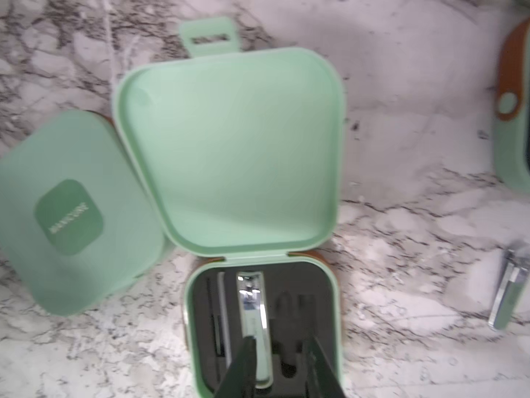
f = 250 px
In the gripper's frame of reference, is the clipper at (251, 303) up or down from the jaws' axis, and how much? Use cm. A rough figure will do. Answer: You'd move 4 cm down.
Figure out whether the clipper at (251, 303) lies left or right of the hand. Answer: My answer: left.
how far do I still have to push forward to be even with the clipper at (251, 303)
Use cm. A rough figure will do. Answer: Looks like 6 cm.
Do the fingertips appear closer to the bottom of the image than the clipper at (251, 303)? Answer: Yes.
